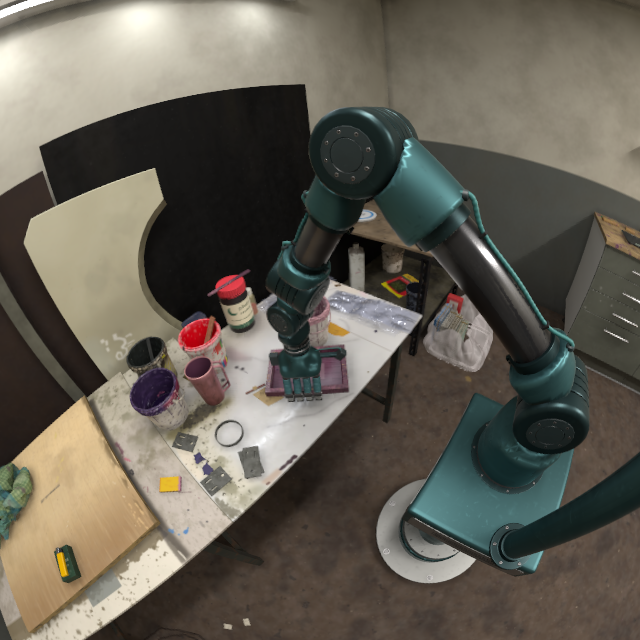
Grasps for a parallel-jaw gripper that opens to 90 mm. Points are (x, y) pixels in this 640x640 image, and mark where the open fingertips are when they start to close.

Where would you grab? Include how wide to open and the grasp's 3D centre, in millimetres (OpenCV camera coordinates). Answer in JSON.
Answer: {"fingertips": [[192, 389], [220, 371]], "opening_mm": 86, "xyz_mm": [-287, 154, 709]}

